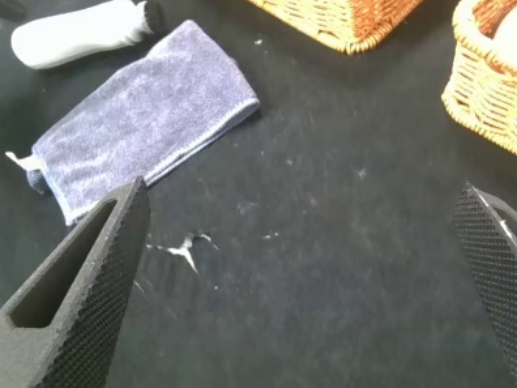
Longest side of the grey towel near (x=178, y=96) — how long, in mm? 170
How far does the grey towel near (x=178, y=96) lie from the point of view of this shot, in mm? 327
